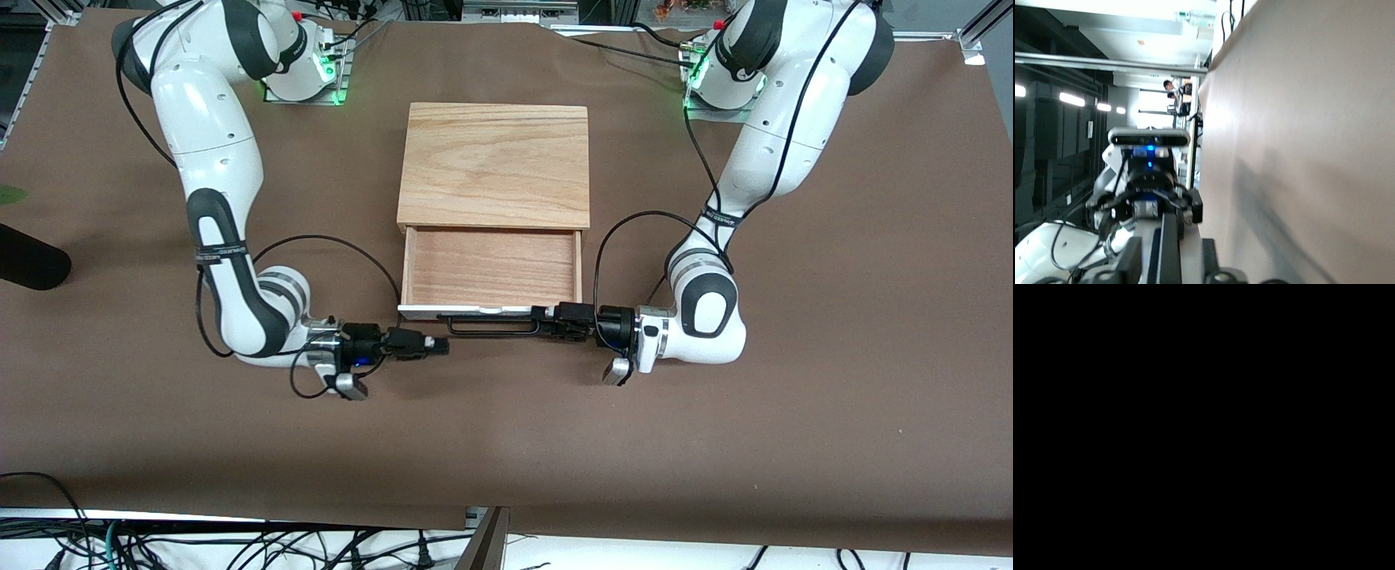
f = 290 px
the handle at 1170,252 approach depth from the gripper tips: 0.4 in
